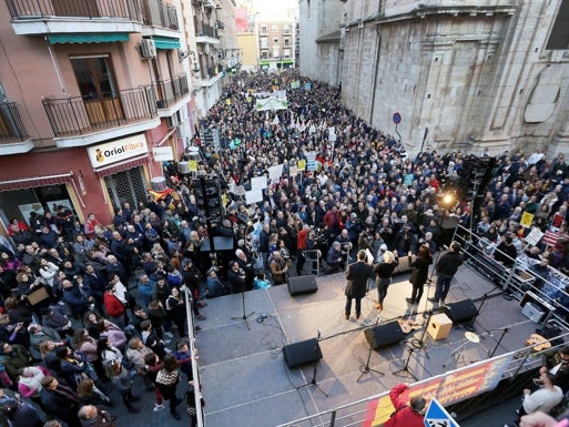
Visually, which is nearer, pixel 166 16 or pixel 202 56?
pixel 166 16

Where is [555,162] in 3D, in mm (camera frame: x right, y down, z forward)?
(14109, -2665, 16876)

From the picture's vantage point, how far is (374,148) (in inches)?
794

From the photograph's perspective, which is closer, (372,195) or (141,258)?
(141,258)

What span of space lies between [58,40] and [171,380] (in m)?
10.4

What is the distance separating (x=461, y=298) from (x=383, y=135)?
1641cm

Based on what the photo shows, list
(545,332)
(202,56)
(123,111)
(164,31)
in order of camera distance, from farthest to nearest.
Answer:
(202,56)
(164,31)
(123,111)
(545,332)

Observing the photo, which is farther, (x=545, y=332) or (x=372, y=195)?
(x=372, y=195)

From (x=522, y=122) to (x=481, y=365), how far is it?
62.7 feet

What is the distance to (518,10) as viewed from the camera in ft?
53.3

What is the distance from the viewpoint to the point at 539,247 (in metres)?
9.95

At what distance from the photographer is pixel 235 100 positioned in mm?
37390

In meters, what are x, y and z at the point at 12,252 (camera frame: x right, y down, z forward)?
(-9.06, 1.30, 9.92)

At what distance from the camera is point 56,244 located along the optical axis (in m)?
9.71

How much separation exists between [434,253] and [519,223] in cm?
334

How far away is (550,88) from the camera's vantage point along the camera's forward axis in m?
18.4

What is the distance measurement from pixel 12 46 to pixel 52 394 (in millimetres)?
10352

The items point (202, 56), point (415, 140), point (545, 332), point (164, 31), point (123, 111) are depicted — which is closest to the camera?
point (545, 332)

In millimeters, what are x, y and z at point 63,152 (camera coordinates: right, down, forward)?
(-7878, -2173, 10693)

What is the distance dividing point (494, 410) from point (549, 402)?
2.79 m

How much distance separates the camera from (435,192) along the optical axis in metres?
13.2

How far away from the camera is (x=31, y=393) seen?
5.14 metres

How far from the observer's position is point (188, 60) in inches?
947
